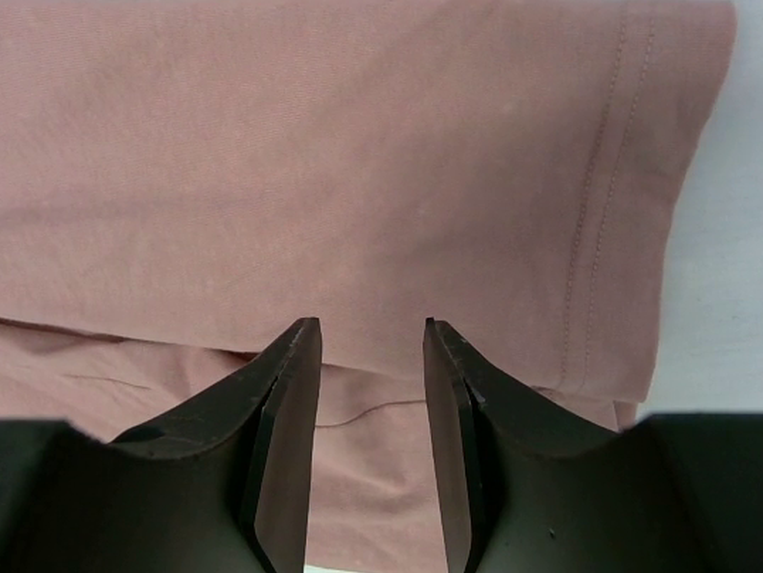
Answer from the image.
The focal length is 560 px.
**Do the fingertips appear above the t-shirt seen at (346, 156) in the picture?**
no

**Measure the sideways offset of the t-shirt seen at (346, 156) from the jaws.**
left 0.8 cm

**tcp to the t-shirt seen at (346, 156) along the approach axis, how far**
5.5 cm

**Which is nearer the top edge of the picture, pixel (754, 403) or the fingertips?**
the fingertips

